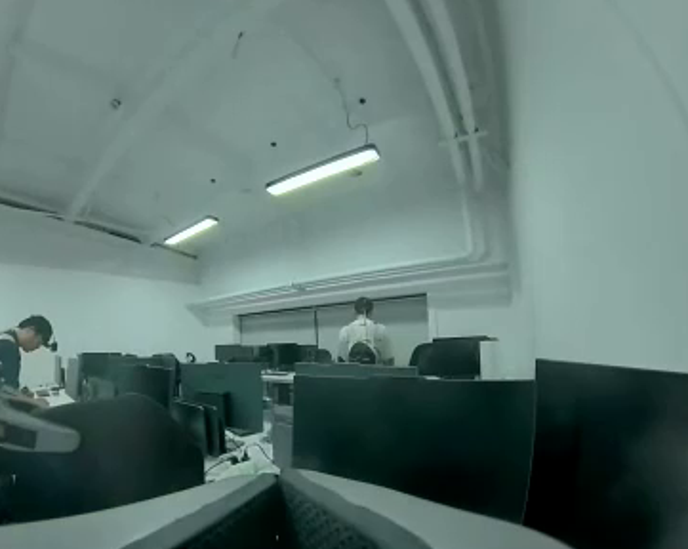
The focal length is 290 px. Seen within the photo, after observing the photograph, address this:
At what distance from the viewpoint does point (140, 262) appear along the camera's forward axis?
4021 millimetres

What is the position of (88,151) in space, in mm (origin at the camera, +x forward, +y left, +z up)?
(2311, 2623, 1472)

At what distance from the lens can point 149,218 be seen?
3.888 meters

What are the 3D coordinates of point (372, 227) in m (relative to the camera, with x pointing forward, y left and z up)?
(3.561, -0.347, 0.564)

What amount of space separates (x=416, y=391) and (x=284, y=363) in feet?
11.734

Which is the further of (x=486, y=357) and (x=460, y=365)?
(x=486, y=357)

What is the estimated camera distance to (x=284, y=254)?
408.0 cm

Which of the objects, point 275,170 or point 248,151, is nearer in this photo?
point 248,151

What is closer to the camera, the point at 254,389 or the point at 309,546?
the point at 309,546

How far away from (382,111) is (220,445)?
9.708ft

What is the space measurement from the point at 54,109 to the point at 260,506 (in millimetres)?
3398

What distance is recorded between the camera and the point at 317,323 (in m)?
4.288

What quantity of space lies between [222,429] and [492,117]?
3.101m

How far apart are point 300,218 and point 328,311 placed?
55.43 inches

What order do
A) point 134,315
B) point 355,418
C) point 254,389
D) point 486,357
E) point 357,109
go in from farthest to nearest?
point 134,315, point 357,109, point 486,357, point 254,389, point 355,418

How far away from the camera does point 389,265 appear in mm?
3201

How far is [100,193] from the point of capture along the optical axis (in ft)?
9.972

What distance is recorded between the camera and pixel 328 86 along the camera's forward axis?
2.372m

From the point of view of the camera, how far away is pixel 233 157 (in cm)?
306.3

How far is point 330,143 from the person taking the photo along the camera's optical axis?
3.065 metres

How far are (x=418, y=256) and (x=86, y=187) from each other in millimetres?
3930

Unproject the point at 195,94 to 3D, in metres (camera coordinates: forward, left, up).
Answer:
(2.168, 1.205, 1.633)

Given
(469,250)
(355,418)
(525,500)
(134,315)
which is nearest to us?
(525,500)
